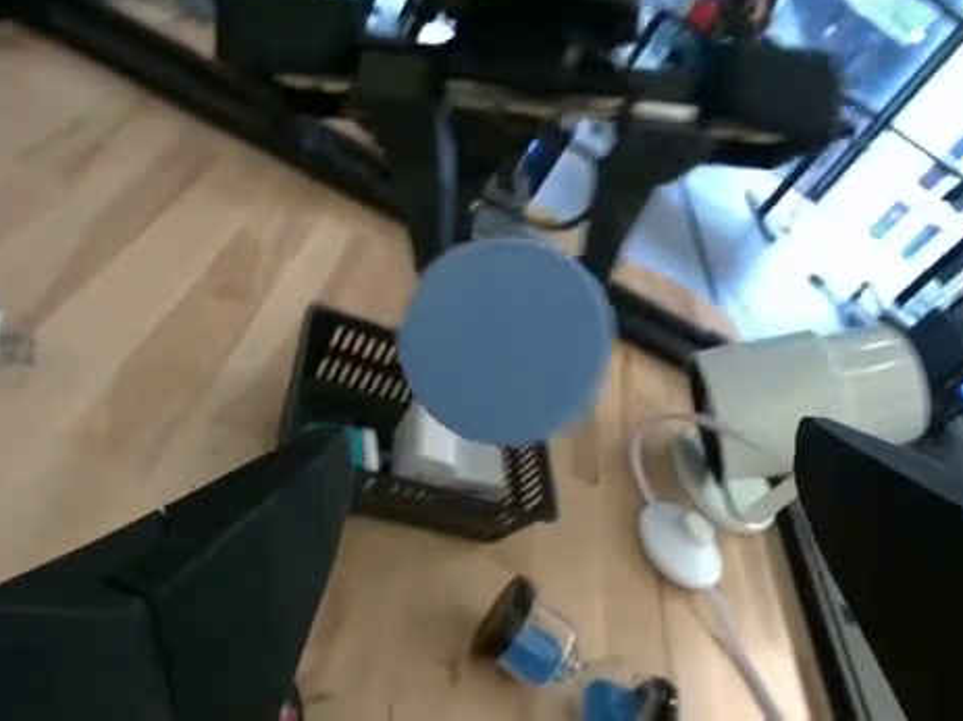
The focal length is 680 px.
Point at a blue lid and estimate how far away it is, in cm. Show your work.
Position in the image: (508, 333)
Edges: (465, 437), (549, 245)
Span in the image = √((549 − 465)² + (437 − 245)²) = 210 px
Actual span ≈ 4.3 cm
Depth = focal length × actual span ÷ span in the image = 680 × 4.3 ÷ 210 = 13.9 cm
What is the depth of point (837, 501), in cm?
9.6
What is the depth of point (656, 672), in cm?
40.2
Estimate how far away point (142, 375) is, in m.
0.363
